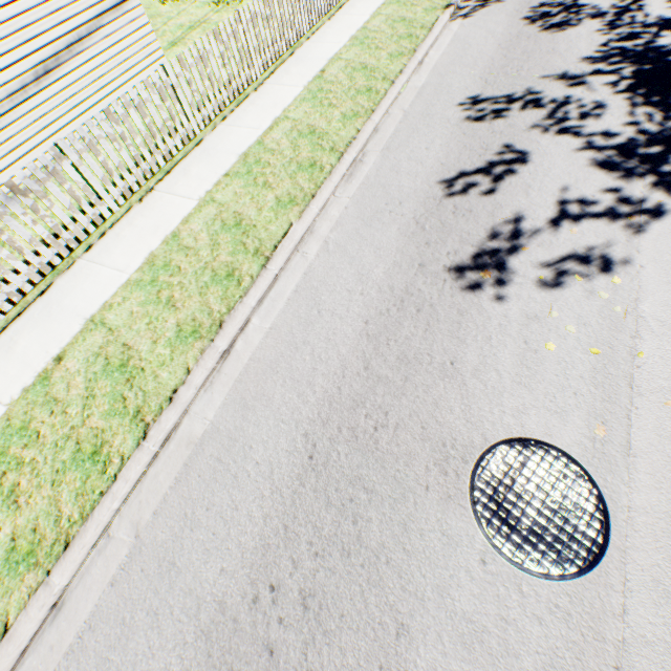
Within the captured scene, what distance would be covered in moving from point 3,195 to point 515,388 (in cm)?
702

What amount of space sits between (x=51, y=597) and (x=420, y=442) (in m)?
3.70

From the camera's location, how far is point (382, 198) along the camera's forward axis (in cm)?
544

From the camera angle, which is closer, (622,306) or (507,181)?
(622,306)

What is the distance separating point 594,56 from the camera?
6.87 metres

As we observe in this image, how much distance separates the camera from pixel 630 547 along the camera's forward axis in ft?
9.15

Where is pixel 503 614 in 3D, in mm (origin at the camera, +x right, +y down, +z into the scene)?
(1340, 2225, 2672)

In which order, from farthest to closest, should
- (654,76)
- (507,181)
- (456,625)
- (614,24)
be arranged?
(614,24) → (654,76) → (507,181) → (456,625)

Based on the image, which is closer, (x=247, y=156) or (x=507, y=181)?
(x=507, y=181)

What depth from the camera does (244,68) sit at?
7.70 m

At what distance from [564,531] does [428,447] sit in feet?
4.21

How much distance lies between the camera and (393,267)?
466 cm

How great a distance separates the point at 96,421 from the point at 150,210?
149 inches

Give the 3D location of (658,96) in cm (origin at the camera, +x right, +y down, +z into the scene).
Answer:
(568, -419, 589)

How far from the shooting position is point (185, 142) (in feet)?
22.6

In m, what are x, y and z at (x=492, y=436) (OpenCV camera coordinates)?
(1.57, 1.01, 3.37)

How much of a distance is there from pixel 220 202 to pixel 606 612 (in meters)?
6.76

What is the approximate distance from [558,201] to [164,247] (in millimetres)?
6009

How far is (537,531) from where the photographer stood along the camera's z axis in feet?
9.60

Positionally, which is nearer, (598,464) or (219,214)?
(598,464)

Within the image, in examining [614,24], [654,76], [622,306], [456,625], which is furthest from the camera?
[614,24]

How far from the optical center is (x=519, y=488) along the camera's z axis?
3.11m

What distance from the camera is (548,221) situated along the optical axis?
4730 millimetres
